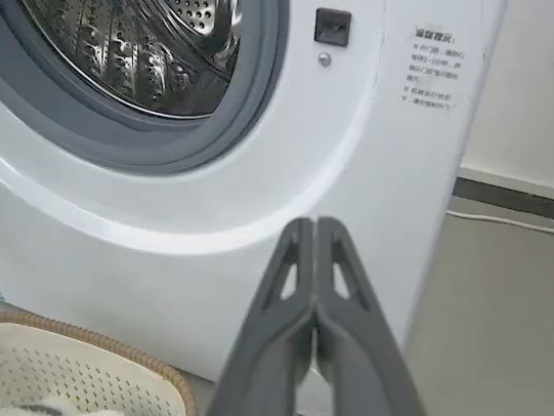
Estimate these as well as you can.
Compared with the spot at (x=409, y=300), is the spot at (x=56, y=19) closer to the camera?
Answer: no
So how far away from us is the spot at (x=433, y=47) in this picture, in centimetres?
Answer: 28.0 centimeters
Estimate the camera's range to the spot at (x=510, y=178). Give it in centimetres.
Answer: 88.2 centimeters
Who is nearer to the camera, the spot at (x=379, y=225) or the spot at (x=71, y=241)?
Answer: the spot at (x=379, y=225)
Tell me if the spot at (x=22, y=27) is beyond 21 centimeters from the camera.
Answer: yes
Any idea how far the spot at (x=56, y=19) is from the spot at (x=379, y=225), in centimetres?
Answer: 40.6 centimeters
